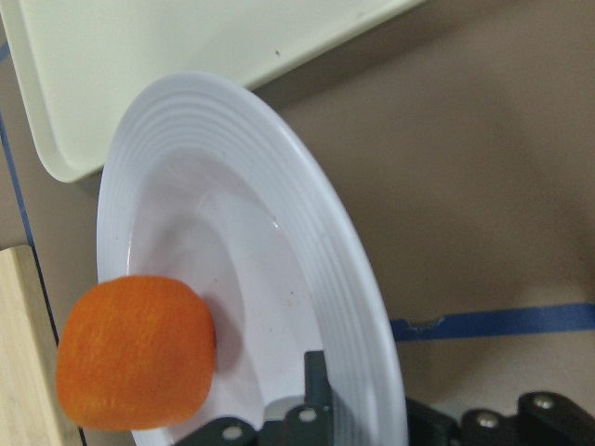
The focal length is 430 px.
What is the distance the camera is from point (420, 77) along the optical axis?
165 mm

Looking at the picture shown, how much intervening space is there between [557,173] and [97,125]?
254 millimetres

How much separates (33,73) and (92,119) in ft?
0.227

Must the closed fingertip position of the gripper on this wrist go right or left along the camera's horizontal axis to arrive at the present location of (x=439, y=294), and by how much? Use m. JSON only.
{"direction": "right", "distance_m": 0.044}

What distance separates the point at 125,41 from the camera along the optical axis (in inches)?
9.72

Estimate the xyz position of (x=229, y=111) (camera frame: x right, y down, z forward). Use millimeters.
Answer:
(-25, -37, 147)

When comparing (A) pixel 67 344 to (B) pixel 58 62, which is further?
(B) pixel 58 62

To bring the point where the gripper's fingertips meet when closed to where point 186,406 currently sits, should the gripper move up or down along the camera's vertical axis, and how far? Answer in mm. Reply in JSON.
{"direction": "down", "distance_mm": 27}

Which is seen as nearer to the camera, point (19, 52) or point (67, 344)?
point (67, 344)

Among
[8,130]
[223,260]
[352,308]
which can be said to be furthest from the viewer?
[8,130]

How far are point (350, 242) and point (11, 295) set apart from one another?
34.7cm

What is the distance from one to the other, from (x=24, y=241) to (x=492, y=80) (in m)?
0.357

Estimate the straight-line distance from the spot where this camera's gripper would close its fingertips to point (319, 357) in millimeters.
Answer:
29

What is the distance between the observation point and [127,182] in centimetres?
21.7

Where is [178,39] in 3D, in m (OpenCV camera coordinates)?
(-0.065, -0.095, 0.225)

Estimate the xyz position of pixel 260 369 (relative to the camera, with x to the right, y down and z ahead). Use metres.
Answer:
(-0.019, 0.068, 0.196)

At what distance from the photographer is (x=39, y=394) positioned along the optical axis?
348 millimetres

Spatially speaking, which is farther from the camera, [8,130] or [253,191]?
[8,130]

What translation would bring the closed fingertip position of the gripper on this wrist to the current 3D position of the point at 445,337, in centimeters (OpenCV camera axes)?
(4.7, -1.3, 1.3)

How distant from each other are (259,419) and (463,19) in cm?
18.6

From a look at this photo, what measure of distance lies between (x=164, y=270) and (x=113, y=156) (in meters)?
0.065

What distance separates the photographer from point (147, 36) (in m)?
0.237

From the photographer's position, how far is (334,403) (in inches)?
4.70

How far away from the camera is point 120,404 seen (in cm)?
17.6

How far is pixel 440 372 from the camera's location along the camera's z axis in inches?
6.92

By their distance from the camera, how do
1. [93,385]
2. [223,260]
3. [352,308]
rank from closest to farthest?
[352,308], [93,385], [223,260]

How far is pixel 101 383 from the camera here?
17.2cm
